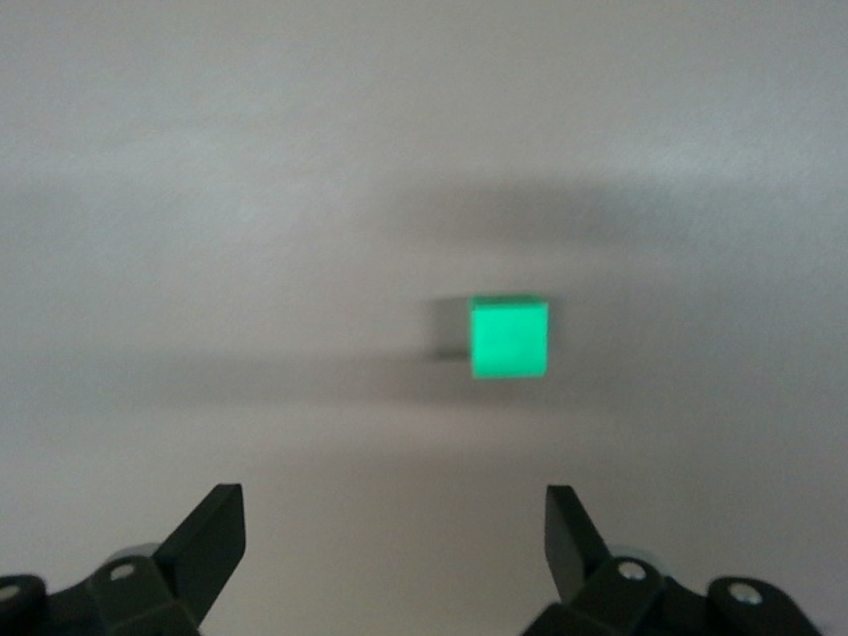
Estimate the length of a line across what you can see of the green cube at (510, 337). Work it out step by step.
Physical span ≈ 3.7 cm
Edge pixels: (469, 337), (546, 337)
Span in pixels = 546 - 469 = 77 px
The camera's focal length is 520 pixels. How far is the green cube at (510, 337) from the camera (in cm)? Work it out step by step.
Depth = focal length * physical span / span in pixels = 520 * 3.7 / 77 = 25.0 cm
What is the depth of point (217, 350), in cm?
28.9
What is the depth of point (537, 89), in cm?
25.9
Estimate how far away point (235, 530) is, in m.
0.144
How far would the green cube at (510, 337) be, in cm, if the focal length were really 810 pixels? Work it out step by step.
Depth = focal length * physical span / span in pixels = 810 * 3.7 / 77 = 38.9 cm
